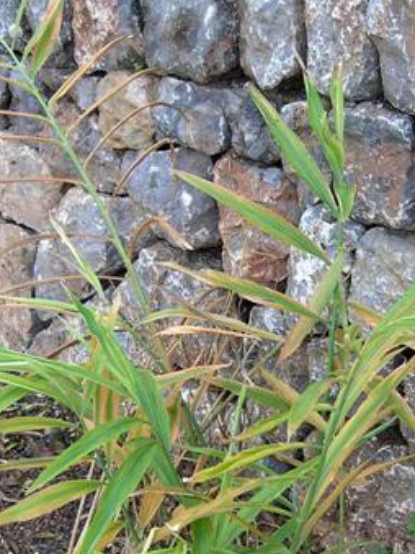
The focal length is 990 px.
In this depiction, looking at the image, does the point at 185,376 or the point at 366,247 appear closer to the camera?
the point at 185,376

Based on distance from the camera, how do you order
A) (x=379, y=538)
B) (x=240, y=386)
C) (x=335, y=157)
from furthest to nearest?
(x=379, y=538) → (x=240, y=386) → (x=335, y=157)

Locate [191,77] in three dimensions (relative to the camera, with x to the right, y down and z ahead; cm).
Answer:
(-4, -47, 237)

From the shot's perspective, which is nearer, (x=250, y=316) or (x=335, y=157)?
(x=335, y=157)

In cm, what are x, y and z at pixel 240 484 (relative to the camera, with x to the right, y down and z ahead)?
(6, 35, 167)

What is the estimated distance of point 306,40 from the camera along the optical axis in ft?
6.79

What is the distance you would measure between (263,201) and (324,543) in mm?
807

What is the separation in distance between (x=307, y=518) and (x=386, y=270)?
561 millimetres

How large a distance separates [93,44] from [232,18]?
19.9 inches

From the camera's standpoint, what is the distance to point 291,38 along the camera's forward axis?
6.89 feet

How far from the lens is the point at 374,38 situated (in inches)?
74.7

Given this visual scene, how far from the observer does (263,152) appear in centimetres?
227

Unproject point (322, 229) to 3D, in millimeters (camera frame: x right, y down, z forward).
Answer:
(244, -100, 2107)

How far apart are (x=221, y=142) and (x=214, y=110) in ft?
0.25

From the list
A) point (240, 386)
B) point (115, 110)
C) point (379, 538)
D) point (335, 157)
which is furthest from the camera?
point (115, 110)

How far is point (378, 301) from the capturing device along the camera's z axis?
204cm

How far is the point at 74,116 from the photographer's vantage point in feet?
9.27

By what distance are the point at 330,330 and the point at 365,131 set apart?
52 centimetres

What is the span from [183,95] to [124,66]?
250 millimetres

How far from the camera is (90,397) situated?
171 centimetres

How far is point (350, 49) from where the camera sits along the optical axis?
196cm

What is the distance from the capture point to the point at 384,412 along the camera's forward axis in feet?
5.84

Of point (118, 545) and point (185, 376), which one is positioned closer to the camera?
point (185, 376)
